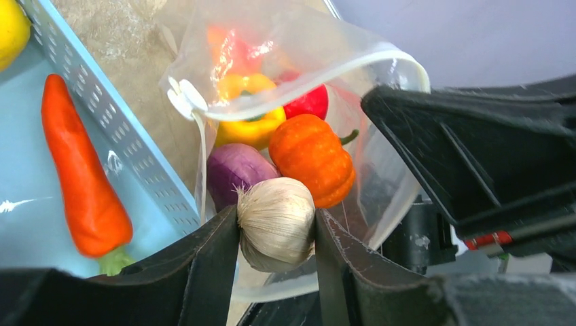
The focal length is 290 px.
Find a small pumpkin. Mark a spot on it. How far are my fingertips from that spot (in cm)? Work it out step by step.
Where the fingertips would meet: pixel (277, 212), depth ≈ 14.8 cm
Small pumpkin: pixel (308, 155), depth ≈ 23.0 cm
Ahead = object depth − fingertip depth = 23.0 − 14.8 = 8.2 cm
Right of the fingertips ≈ 2.0 cm
Down from the fingertips ≈ -3.1 cm
Straight-line distance = √(ahead² + right² + down²) = √(8.2² + 2.0² + (-3.1)²) = 9.0 cm
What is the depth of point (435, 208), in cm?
31.7
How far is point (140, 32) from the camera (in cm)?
29.0
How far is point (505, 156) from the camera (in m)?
0.135
